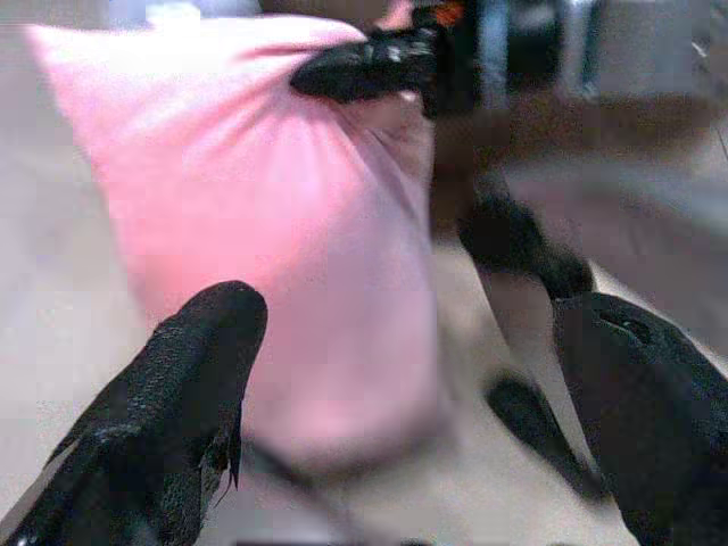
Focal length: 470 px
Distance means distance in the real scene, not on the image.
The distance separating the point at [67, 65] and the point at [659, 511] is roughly 13.4 in.
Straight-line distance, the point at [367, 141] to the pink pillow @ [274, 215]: 3.1 in.
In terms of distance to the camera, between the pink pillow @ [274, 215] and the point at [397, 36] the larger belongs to the pink pillow @ [274, 215].
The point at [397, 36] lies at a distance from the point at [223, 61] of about 4.1 in.
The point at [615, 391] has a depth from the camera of 3.1 in.
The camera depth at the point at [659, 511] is 2.8 in.
